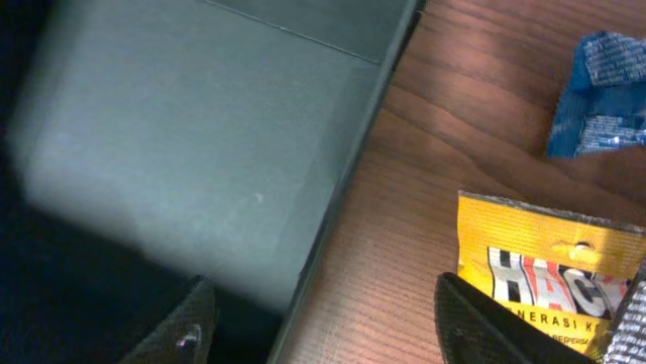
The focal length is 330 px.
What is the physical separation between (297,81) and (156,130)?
0.08 meters

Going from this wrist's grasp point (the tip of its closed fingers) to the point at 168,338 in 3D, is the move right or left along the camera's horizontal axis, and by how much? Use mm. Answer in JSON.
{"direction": "left", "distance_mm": 33}

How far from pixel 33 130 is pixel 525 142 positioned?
0.905 ft

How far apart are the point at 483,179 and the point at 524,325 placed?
12.5 centimetres

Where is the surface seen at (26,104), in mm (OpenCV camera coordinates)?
(-170, -44, 189)

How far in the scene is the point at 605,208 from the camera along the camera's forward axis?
0.557ft

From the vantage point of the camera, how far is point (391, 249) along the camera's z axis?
0.18m

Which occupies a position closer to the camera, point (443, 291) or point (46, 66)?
point (443, 291)

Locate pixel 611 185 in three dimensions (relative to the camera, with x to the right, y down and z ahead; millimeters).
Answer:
(152, 3, 170)

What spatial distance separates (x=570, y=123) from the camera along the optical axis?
15.8cm

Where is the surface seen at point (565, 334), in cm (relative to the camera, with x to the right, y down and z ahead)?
(9.7, 6.1, 12.8)

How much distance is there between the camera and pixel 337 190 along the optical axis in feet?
0.58

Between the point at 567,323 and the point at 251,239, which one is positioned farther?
the point at 251,239

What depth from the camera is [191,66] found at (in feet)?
0.60

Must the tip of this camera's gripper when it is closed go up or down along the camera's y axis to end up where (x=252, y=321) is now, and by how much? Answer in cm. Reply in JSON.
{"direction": "down", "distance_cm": 4.2}

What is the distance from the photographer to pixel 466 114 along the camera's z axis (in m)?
0.17

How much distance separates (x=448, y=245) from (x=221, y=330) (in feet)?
0.43

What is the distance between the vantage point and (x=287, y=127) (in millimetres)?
178

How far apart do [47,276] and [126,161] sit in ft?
0.26

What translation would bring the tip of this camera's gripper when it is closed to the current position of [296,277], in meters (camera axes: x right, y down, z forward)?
(-0.013, 0.018, 0.083)

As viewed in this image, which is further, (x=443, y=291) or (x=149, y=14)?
(x=149, y=14)

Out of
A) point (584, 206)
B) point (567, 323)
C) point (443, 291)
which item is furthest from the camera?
point (584, 206)

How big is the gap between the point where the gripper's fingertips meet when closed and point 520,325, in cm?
5.1

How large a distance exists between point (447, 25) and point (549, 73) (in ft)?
0.20

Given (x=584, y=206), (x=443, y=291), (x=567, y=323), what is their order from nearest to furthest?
(x=443, y=291), (x=567, y=323), (x=584, y=206)

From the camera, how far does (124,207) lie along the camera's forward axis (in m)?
0.18

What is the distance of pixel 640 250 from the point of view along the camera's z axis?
0.14m
